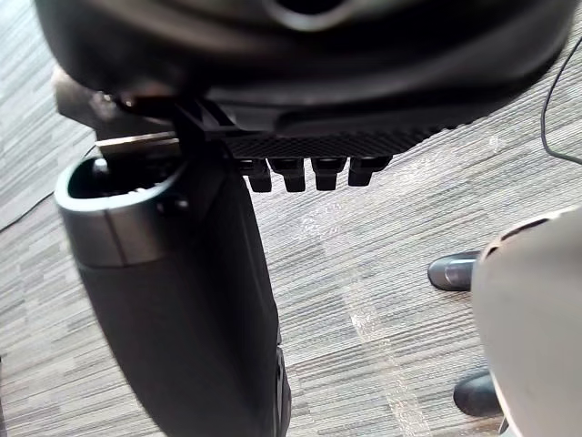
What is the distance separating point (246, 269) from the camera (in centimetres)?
6.2

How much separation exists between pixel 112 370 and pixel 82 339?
0.489 ft

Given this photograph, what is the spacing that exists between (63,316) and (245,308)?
43.88 inches

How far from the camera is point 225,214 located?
2.25 inches

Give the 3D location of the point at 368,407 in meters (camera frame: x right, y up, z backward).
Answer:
(0.143, -0.359, -0.539)

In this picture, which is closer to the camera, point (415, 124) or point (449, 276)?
point (415, 124)

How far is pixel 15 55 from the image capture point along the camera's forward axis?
1.13 meters

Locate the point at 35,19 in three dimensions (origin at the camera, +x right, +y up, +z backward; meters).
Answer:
(-1.097, 0.864, -1.111)

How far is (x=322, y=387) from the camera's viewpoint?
57.2cm

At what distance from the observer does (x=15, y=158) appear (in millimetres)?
1035

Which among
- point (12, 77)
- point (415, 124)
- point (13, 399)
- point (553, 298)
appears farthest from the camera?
point (12, 77)

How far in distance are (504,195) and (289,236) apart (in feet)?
1.39

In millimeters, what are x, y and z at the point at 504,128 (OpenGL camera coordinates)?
(390, 178, -511)

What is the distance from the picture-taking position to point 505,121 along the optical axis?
1.678 feet

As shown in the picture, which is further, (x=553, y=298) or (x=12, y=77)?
(x=12, y=77)

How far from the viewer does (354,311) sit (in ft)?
1.85

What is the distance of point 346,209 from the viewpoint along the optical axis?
1.936 ft

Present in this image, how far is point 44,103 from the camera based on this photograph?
100.6cm

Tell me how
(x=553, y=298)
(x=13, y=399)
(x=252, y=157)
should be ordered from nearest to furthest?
(x=252, y=157)
(x=553, y=298)
(x=13, y=399)

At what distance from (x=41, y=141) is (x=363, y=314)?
1.24 meters

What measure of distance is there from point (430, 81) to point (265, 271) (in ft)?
0.20

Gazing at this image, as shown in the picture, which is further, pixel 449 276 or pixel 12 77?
pixel 12 77

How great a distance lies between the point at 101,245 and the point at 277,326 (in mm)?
61
